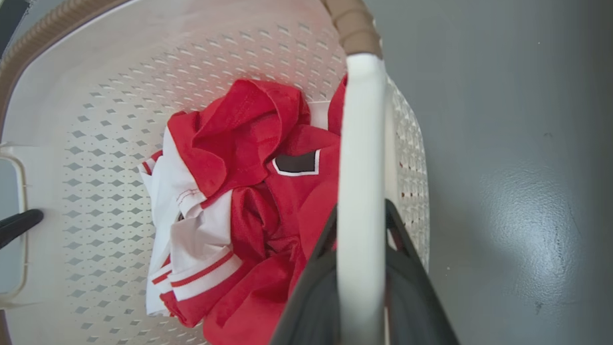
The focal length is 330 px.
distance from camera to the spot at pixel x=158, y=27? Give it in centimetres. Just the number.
20.0

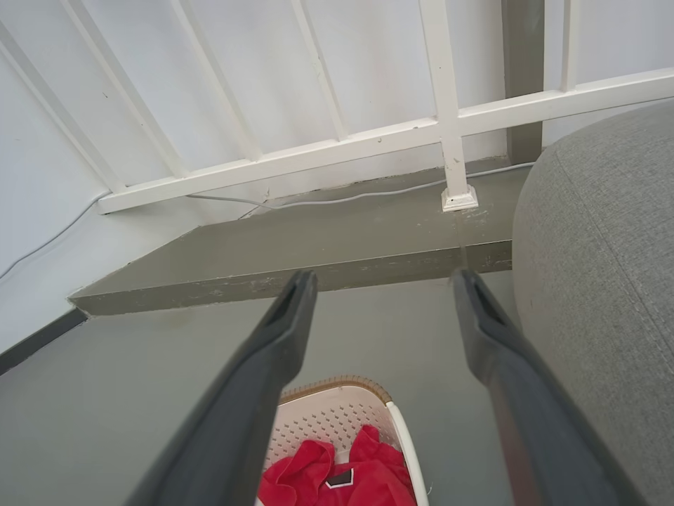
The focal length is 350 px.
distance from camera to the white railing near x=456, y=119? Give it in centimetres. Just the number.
58.8

